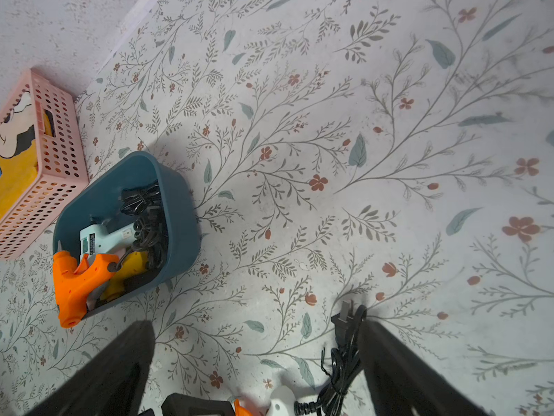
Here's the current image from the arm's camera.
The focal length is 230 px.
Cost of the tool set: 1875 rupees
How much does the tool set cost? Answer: 1875 rupees
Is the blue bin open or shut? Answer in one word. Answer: Open
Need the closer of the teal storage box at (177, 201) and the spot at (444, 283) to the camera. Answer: Should be the spot at (444, 283).
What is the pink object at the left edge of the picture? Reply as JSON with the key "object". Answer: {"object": "plastic basket"}
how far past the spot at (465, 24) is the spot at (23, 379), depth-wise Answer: 8.1 inches, approximately.
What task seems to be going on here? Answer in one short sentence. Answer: The gripper seems to be picking up a corded tool to put it away.
